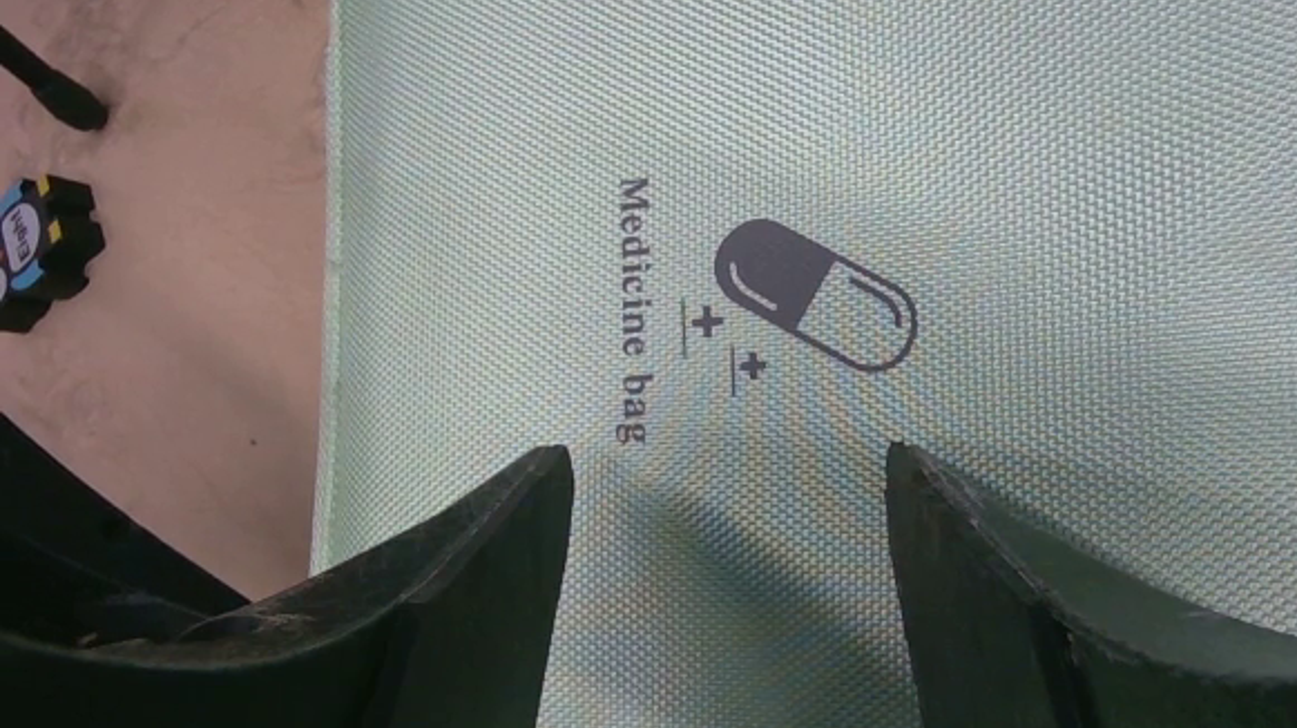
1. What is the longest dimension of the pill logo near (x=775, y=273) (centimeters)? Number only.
4.0
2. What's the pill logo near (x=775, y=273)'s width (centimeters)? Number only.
1.6
